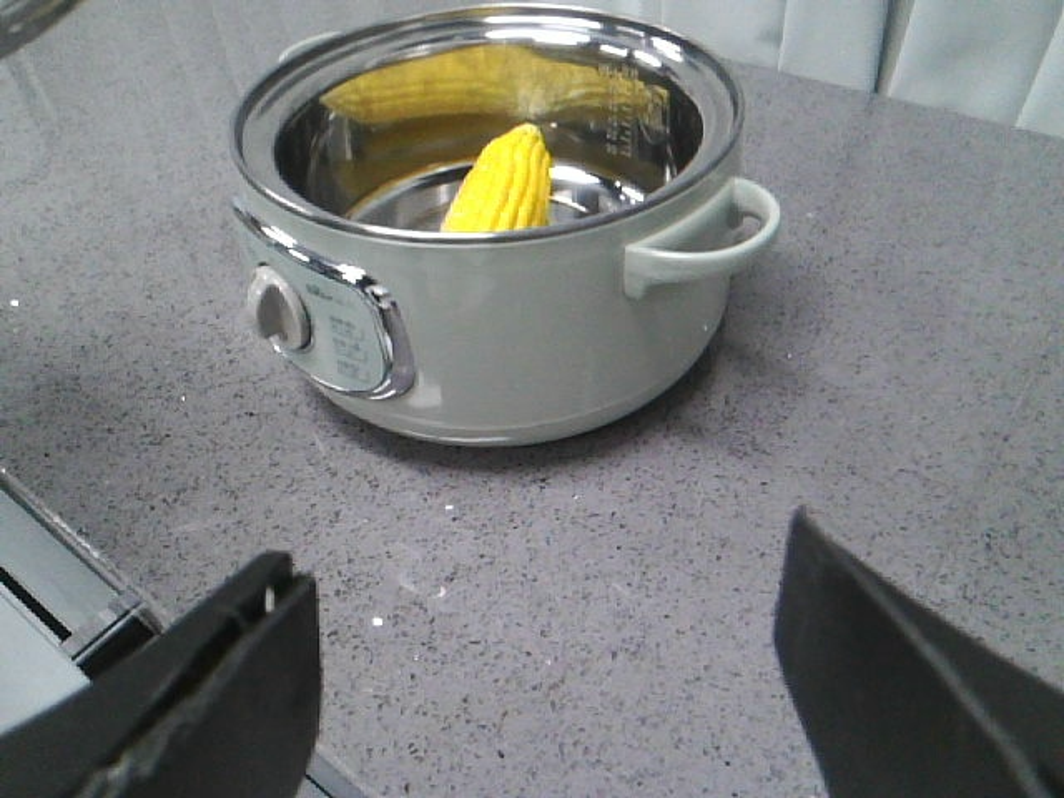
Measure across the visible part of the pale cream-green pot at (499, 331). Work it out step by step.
True size ≈ 22.0 cm
Edge pixels: (255, 263), (760, 186)
Size in pixels = √((760 − 255)² + (263 − 186)²) = 511 px
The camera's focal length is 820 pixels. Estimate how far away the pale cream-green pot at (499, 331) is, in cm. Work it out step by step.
Depth = focal length × true size ÷ size in pixels = 820 × 22.0 ÷ 511 = 35.3 cm
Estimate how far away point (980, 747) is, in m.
0.07
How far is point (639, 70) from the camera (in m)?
0.44
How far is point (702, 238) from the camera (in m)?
0.34
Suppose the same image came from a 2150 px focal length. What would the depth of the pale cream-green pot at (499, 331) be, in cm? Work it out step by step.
Depth = focal length × true size ÷ size in pixels = 2150 × 22.0 ÷ 511 = 92.6 cm
